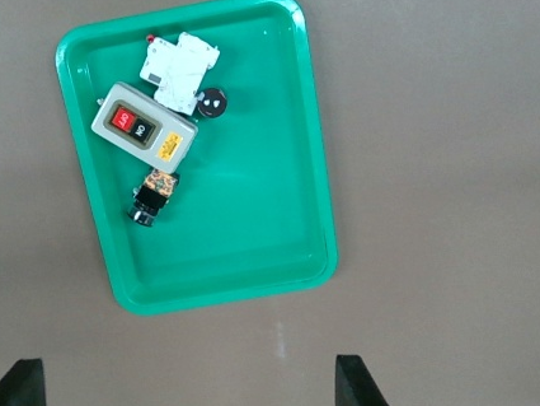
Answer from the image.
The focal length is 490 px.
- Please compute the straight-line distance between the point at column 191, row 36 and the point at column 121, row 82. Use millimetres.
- 98 mm.
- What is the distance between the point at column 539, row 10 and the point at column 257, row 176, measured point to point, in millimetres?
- 354 mm.
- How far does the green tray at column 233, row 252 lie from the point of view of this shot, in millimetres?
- 593 mm.
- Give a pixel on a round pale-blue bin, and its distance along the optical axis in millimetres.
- Can't see any round pale-blue bin.
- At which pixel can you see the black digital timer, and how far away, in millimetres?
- Black digital timer not found.
